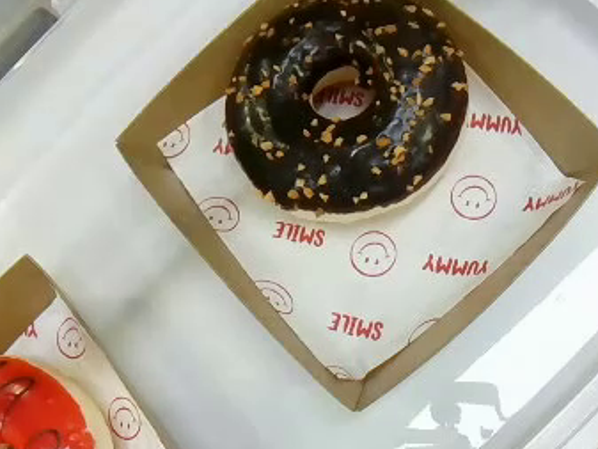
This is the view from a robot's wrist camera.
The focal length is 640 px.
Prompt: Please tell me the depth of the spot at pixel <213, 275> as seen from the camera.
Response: Roughly 26 centimeters.

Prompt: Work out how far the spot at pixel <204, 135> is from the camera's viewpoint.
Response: Somewhere near 27 centimeters.

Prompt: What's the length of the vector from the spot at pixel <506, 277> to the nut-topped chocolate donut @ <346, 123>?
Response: My estimate is 8 centimeters.

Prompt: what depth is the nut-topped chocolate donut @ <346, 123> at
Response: I'd say 23 centimeters.

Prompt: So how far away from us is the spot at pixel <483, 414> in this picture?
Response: Roughly 22 centimeters.

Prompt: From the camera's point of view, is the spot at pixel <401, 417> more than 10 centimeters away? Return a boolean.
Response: True

